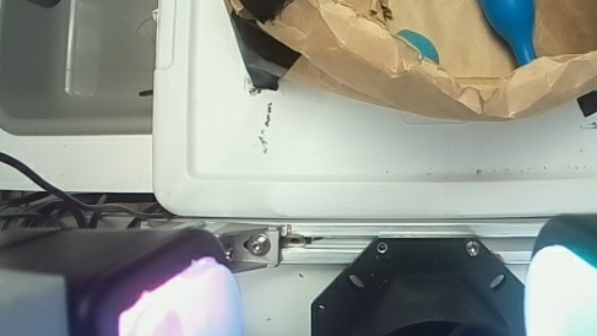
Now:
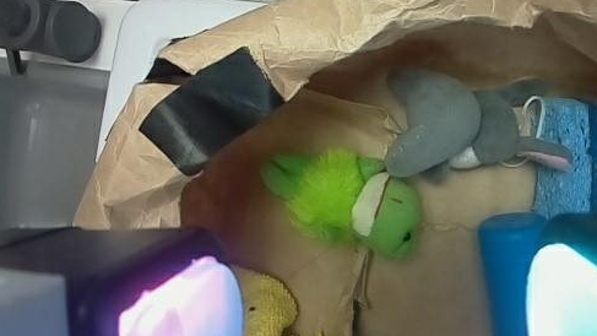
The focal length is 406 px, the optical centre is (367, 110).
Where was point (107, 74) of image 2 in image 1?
out of view
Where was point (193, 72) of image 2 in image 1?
out of view
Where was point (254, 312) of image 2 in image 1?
[310, 14]
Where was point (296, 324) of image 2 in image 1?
hidden
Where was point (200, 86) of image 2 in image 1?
out of view
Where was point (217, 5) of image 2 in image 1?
out of view
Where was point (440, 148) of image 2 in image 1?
out of view
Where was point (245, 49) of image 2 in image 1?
out of view
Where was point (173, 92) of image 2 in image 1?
out of view
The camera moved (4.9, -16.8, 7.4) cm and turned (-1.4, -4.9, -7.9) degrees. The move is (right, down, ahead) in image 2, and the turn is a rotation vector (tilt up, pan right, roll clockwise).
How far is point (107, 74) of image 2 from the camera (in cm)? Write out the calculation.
Same point in image 1: out of view, so can't triangulate
Estimated depth ≈ 25.5 cm
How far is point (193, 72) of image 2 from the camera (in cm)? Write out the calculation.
Same point in image 1: out of view, so can't triangulate
Estimated depth ≈ 11.7 cm
